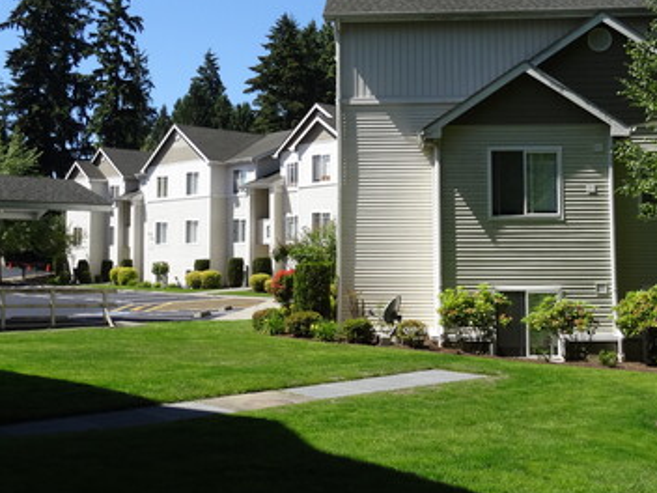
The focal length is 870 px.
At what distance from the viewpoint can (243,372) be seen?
12972 millimetres

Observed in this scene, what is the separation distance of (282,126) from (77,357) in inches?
2341

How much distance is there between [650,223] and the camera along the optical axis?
18.1 metres

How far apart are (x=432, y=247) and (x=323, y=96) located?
180 ft

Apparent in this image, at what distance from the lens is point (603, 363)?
1648 cm

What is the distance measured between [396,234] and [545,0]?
6.76 meters

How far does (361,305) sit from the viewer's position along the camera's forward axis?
20.0 meters

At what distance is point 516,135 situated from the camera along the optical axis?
18324 mm

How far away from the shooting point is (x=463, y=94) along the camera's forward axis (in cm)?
2030

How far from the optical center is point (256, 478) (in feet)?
22.9

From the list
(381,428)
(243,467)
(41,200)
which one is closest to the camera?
(243,467)

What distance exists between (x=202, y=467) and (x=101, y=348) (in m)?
9.85

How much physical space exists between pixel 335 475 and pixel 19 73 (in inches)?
2751

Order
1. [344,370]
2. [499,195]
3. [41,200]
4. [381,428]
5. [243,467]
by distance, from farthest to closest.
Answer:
[41,200], [499,195], [344,370], [381,428], [243,467]

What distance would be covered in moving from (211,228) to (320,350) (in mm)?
32461

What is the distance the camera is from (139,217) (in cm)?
5403

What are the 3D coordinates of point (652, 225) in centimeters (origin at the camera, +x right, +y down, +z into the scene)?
(677, -45, 1815)

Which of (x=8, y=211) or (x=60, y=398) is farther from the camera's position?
(x=8, y=211)

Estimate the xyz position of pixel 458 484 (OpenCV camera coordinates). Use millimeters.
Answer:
(1061, 1939, 7240)

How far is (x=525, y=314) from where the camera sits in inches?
723

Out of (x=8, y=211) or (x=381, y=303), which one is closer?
(x=381, y=303)

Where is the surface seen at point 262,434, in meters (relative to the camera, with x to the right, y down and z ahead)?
(-0.65, 1.83, 8.65)

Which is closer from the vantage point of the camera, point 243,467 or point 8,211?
point 243,467
